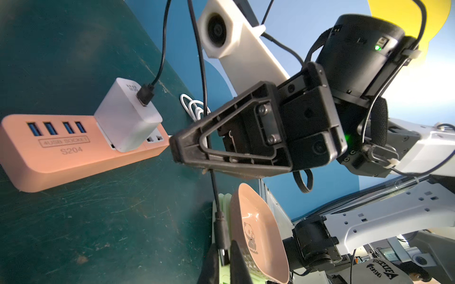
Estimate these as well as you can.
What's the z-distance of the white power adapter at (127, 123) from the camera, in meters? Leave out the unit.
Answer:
0.150
